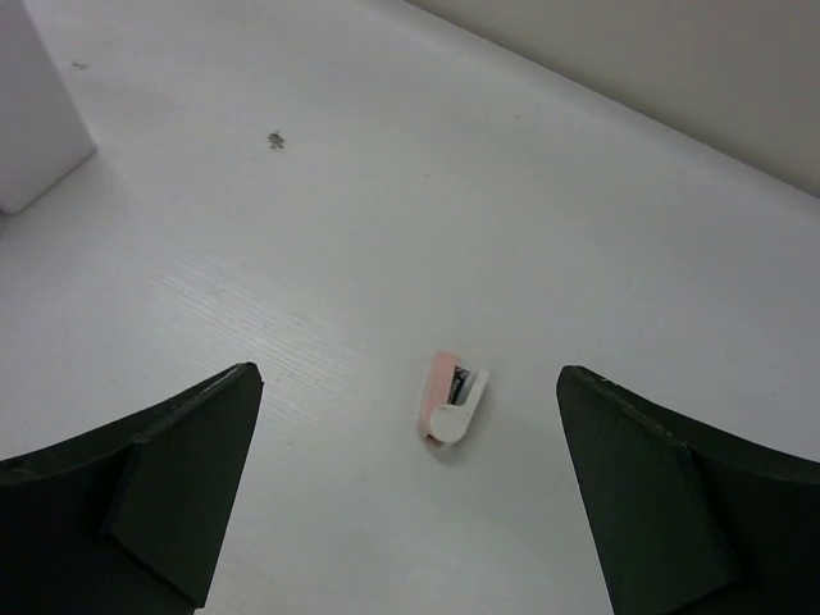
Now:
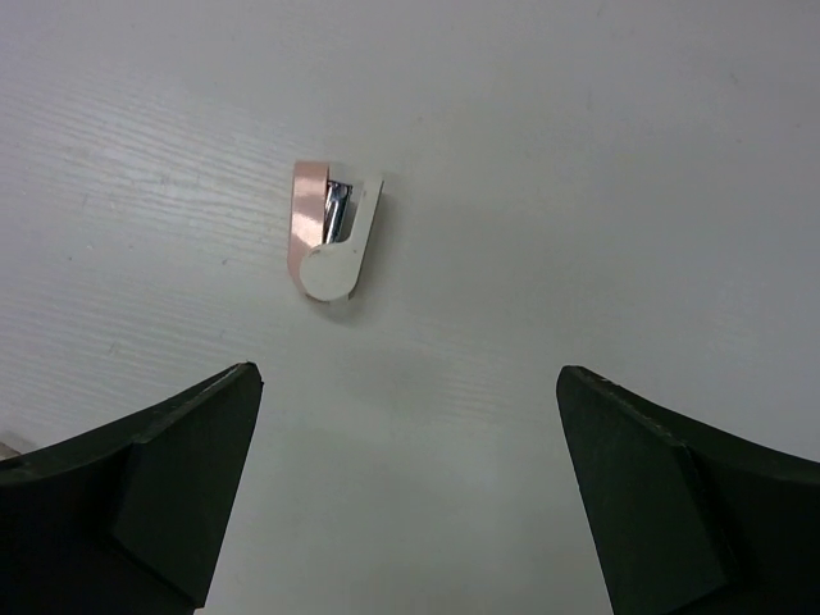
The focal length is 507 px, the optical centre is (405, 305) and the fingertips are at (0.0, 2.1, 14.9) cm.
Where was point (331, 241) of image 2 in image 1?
[452, 404]
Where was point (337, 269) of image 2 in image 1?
[453, 422]
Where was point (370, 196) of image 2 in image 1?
[482, 381]
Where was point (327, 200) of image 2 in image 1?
[453, 379]
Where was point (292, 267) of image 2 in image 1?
[422, 417]
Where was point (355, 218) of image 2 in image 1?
[470, 393]
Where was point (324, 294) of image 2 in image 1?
[443, 436]
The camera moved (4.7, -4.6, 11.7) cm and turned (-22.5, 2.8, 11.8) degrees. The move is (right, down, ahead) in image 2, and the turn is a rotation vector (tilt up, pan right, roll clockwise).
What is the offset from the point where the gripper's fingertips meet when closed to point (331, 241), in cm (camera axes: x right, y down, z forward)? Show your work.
Match in image 1: (452, 404)
Lens distortion: small
Corrected for the turn = (452, 404) rotated by (22.5, -2.8, -11.8) degrees = (426, 194)
Parallax in x = 426 − 331 = 95 px
Pixels from centre = 426 − 405 = 21 px
Depth = (focal length × move right − pixels from centre × move ahead) ÷ parallax = (507 × 4.7 − 21 × 11.7) ÷ 95 = (2382.9 − 245.7) ÷ 95 = 2137.2 ÷ 95 = 22.5 cm
Right of the camera = (x − centre x) × depth ÷ focal length = (331 − 405) × 22.5 ÷ 507 = -3.3 cm
Down from the camera = (y − centre y) × depth ÷ focal length = (241 − 305) × 22.5 ÷ 507 = -2.8 cm
From the fingertips = (right, down, depth) − fingertips = (-3.3, -2.8, 22.5) − (0.0, 2.1, 14.9) = (-3.3, -4.9, 7.6) cm
Would closing now pinch that exact spot? no
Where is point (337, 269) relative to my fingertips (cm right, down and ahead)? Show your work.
Match in image 1: (453, 422)
Lens distortion: small
Corrected for the turn = (453, 422) rotated by (22.5, -2.8, -11.8) degrees = (430, 212)
Parallax in x = 430 − 337 = 93 px
Pixels from centre = 430 − 405 = 25 px
Depth = (focal length × move right − pixels from centre × move ahead) ÷ parallax = (507 × 4.7 − 25 × 11.7) ÷ 93 = (2382.9 − 292.5) ÷ 93 = 2090.4 ÷ 93 = 22.5 cm
Right of the camera = (x − centre x) × depth ÷ focal length = (337 − 405) × 22.5 ÷ 507 = -3.0 cm
Down from the camera = (y − centre y) × depth ÷ focal length = (269 − 305) × 22.5 ÷ 507 = -1.6 cm
From the fingertips = (right, down, depth) − fingertips = (-3.0, -1.6, 22.5) − (0.0, 2.1, 14.9) = (-3.0, -3.7, 7.6) cm
Would closing now pinch that exact spot? no
